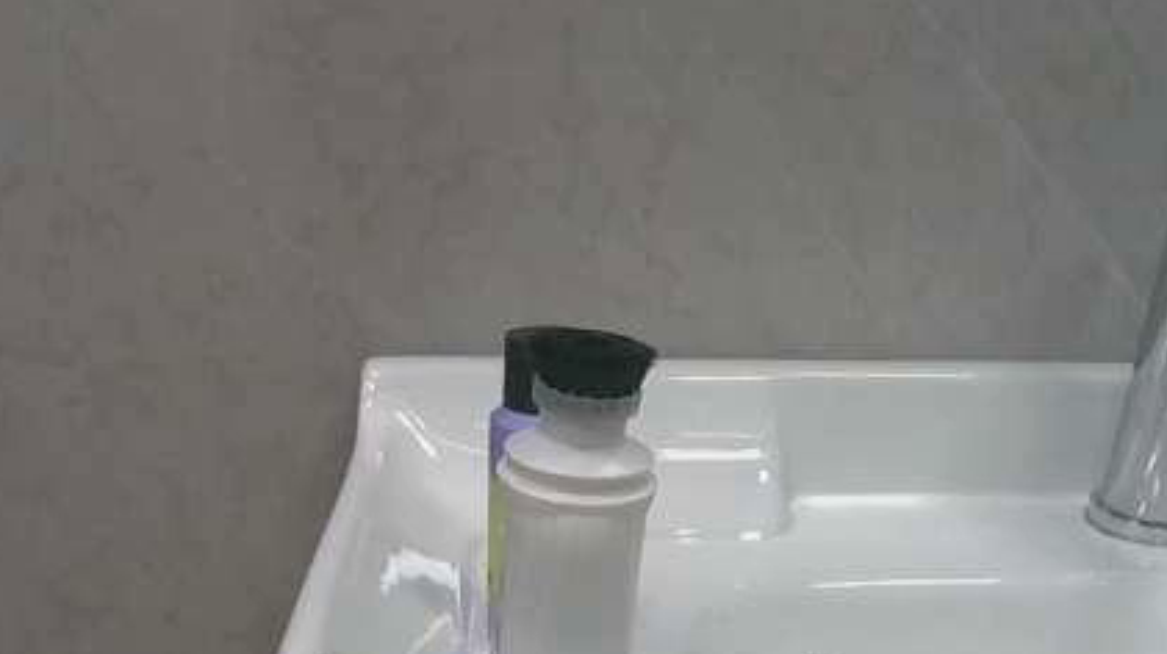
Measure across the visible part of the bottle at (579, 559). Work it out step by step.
True size: about 3.4 cm
Edges: (504, 556), (639, 562)
Apparent size = sqrt((639 - 504)^2 + (562 - 556)^2) = 135 px
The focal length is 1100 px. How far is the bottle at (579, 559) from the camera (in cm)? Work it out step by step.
Depth = focal length * true size / apparent size = 1100 * 3.4 / 135 = 27.7 cm
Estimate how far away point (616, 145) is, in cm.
54.9
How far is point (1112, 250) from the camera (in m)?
0.57
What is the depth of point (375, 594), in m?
0.38
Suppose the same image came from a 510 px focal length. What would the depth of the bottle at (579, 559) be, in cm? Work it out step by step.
Depth = focal length * true size / apparent size = 510 * 3.4 / 135 = 12.8 cm
